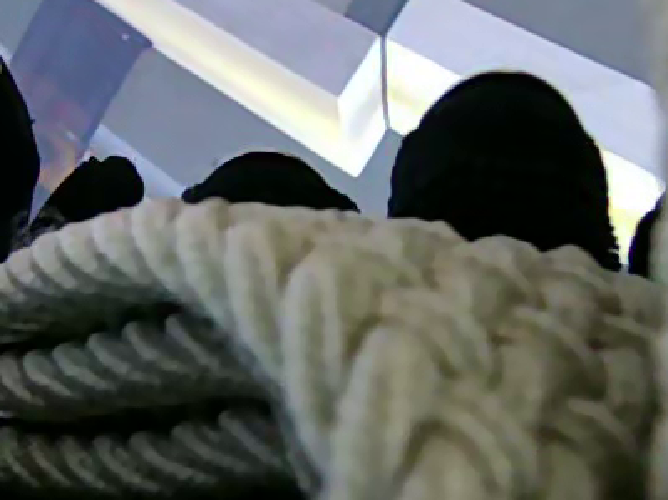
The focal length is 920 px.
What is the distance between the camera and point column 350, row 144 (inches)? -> Point column 350, row 144 sits about 18.2in away.
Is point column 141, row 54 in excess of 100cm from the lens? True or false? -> False
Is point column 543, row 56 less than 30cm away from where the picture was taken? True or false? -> False
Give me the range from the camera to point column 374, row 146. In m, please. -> Around 0.455m.
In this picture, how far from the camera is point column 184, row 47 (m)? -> That's 0.531m.
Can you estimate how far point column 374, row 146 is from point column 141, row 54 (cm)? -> 17.8cm
